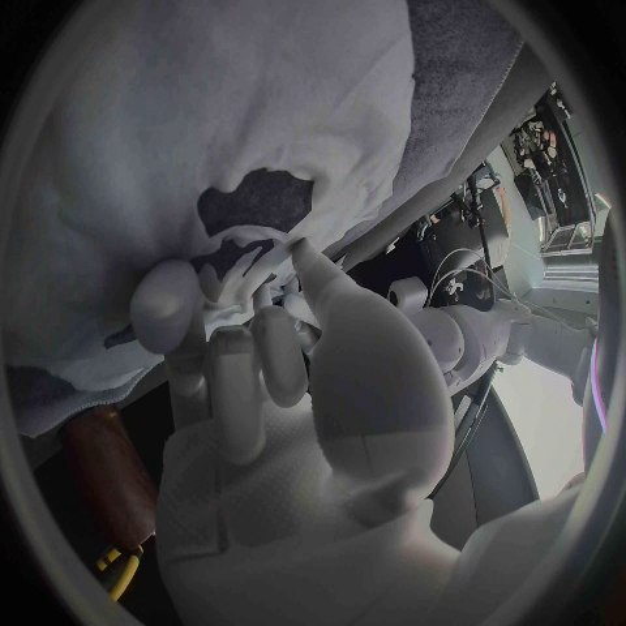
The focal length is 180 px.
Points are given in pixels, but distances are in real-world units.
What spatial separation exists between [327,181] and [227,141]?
4.9 cm

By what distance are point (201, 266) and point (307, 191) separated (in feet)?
0.179

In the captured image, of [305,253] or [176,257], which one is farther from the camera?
[305,253]

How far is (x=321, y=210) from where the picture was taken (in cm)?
9.4

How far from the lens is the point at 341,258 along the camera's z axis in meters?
0.307

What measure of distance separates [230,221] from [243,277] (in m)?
0.053

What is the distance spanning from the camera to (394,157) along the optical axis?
0.079m

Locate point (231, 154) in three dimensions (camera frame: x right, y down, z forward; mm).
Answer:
(-19, -32, 35)

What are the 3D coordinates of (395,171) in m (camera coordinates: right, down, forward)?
(0.060, -0.077, 0.097)

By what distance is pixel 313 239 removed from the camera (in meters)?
0.127

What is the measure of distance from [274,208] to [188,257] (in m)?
0.039

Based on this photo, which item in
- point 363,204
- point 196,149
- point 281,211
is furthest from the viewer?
point 363,204

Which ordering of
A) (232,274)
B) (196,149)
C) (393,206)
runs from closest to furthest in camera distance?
(196,149) → (232,274) → (393,206)

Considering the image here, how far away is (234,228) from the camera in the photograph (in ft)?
0.209

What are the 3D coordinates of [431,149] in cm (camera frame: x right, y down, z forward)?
(8.8, -9.4, 8.7)

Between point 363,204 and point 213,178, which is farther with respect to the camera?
point 363,204

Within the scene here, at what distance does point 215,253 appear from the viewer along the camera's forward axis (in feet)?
0.228

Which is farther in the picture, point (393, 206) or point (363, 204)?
point (393, 206)

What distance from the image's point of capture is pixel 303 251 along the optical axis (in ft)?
0.377

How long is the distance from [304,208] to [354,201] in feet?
0.149

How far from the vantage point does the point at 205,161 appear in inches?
1.29

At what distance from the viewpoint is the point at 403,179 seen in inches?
4.61

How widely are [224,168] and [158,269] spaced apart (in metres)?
0.034
